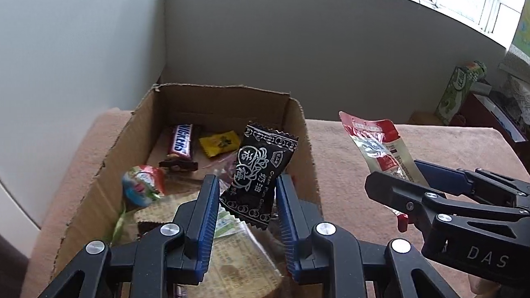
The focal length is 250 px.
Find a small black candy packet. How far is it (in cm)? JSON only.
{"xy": [260, 172], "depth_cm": 10.7}
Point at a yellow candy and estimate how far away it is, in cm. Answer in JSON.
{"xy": [218, 143], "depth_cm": 27.4}
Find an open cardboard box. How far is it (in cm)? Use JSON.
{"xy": [295, 127], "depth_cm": 25.7}
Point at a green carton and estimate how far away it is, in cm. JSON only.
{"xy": [456, 91], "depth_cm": 76.7}
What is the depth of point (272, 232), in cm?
17.9
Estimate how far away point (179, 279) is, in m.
0.063
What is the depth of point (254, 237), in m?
0.162
